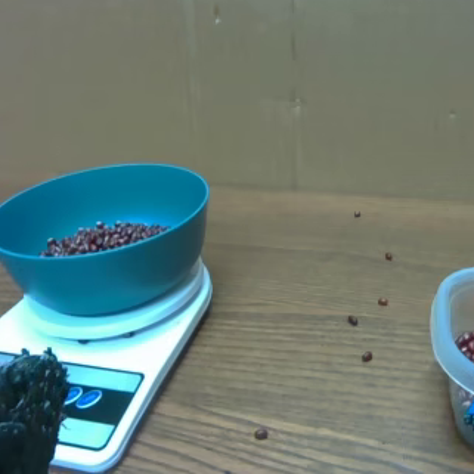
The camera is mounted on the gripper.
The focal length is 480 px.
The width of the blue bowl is 13.8cm.
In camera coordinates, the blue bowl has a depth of 32.0cm.
